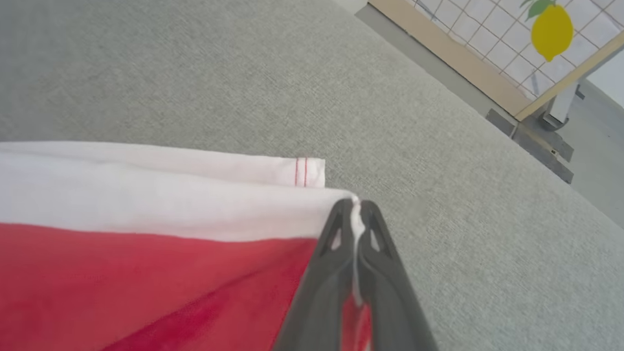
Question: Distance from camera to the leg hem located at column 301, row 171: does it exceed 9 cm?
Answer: Yes

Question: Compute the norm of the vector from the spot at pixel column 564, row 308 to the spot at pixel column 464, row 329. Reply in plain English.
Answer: Around 7.7 cm, point to point.

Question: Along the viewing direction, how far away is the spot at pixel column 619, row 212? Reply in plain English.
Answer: The spot at pixel column 619, row 212 sits about 66.7 cm away.

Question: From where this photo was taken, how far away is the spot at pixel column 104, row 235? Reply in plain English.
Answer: That's 15.8 cm.

